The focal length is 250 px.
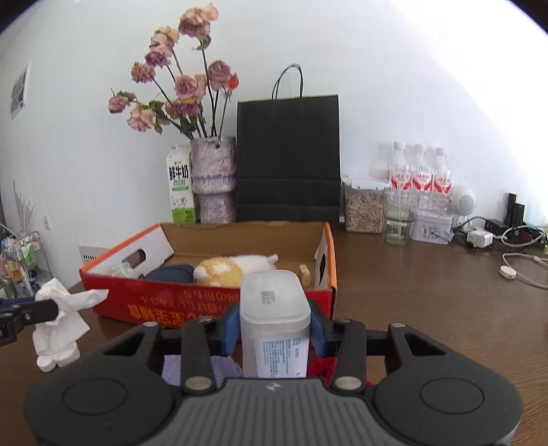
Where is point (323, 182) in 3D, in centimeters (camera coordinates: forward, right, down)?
(57.0, 11.2, -15.1)

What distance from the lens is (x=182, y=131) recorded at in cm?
59.3

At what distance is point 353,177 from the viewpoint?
0.63m

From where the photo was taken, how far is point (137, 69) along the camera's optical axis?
46.6cm

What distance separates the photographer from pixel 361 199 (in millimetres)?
568

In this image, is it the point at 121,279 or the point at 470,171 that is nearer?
the point at 121,279

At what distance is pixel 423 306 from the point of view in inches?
12.03

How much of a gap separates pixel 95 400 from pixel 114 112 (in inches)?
30.75

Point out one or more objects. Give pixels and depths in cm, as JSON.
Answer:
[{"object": "yellow-and-white plush toy", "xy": [222, 271], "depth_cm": 30.5}, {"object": "white translucent plastic container", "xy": [272, 295], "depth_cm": 13.0}]

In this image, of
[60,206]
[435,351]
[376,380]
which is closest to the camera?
[435,351]

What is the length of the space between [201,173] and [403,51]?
663 millimetres

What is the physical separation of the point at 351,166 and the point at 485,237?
1.330 ft

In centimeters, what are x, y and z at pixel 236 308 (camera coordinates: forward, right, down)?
(12.0, -1.8, 3.0)

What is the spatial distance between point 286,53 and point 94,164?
0.88m

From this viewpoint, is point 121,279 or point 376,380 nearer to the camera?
point 376,380

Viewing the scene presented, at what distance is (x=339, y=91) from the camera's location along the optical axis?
57.7 centimetres

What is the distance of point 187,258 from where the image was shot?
484 millimetres

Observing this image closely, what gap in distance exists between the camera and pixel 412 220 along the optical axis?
508mm
